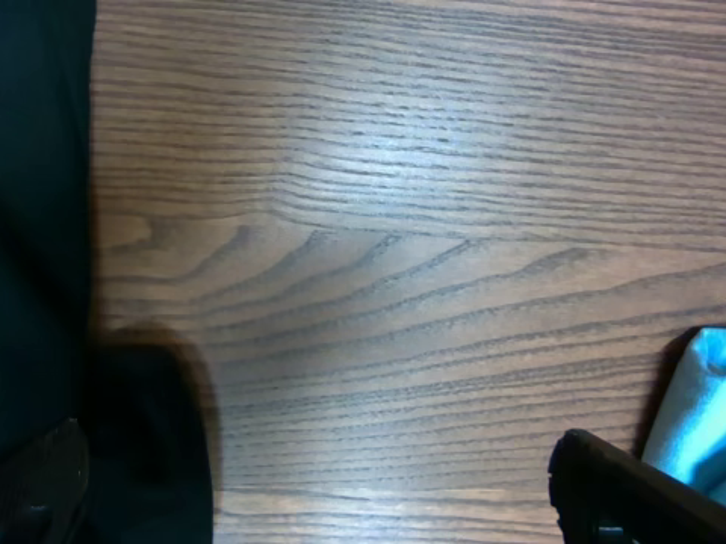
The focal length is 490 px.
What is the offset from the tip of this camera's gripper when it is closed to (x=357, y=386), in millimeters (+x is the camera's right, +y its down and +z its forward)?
(6, 17, 124)

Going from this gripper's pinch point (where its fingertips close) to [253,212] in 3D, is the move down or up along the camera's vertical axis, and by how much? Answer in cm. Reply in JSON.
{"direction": "up", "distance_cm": 5.8}

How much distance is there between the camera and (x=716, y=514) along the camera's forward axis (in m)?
0.07

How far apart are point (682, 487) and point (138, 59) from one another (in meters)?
0.20

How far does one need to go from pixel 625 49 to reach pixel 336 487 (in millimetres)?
226

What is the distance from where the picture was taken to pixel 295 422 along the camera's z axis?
0.22 m

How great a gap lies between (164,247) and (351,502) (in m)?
0.14

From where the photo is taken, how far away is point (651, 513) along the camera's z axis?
71mm

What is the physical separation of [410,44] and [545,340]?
5.51 inches

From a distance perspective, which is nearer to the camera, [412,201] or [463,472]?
[412,201]

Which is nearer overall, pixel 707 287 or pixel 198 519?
pixel 198 519

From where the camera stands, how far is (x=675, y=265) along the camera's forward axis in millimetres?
230

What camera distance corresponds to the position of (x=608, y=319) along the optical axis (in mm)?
231

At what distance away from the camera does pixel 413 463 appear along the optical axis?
0.756 feet

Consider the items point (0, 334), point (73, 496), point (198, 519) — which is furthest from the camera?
point (198, 519)

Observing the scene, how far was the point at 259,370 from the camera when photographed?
0.691 ft

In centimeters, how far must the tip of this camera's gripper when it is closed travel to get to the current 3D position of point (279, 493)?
14.9

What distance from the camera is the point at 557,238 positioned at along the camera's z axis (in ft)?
0.72

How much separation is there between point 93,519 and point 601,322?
9.04 inches

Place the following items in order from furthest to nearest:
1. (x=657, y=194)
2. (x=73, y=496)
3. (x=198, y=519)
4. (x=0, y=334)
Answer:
(x=657, y=194), (x=198, y=519), (x=0, y=334), (x=73, y=496)

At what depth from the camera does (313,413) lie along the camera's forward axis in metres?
0.22

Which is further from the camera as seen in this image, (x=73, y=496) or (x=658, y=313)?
(x=658, y=313)

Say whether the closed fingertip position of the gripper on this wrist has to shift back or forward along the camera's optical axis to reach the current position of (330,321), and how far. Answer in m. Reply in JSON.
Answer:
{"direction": "forward", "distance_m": 0.117}

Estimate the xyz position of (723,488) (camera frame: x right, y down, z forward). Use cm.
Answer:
(15.8, 9.6, 22.8)

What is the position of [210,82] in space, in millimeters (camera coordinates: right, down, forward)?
(-59, -74, 186)

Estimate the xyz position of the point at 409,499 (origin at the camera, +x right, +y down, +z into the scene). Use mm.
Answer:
(21, 108, 234)

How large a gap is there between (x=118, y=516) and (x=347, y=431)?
0.325 feet
